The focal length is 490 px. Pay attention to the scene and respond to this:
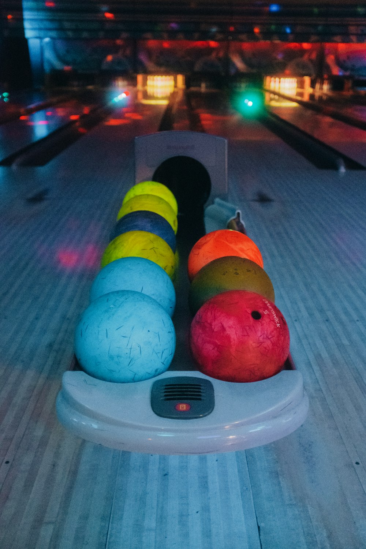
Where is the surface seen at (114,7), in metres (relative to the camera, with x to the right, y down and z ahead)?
(-1.85, -7.13, 13.22)

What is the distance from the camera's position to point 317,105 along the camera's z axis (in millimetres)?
9305

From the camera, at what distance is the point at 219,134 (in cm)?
659

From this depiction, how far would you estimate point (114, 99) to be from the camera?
1072 centimetres

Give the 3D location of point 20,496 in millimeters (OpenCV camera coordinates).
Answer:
(-376, 514, 1143)

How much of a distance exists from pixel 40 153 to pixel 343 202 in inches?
133

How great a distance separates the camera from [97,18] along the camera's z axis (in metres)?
13.4

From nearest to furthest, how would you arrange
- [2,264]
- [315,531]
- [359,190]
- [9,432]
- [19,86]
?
[315,531] → [9,432] → [2,264] → [359,190] → [19,86]

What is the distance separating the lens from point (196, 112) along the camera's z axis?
879cm

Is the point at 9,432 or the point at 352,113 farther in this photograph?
the point at 352,113

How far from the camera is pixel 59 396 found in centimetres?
141

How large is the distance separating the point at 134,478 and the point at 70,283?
1243 millimetres

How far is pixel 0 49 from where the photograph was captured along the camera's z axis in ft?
38.8

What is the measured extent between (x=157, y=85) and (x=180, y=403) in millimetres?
12803

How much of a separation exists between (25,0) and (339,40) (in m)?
8.42

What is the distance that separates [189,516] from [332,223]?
2464mm

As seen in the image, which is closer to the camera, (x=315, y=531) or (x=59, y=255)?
(x=315, y=531)

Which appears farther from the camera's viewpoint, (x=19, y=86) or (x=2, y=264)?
(x=19, y=86)

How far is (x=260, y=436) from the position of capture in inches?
50.6

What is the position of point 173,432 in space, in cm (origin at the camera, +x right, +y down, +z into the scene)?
(-2, 40, 125)

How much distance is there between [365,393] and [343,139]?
5312 millimetres

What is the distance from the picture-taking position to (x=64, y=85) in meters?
13.7

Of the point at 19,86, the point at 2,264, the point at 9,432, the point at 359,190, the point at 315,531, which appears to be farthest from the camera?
the point at 19,86
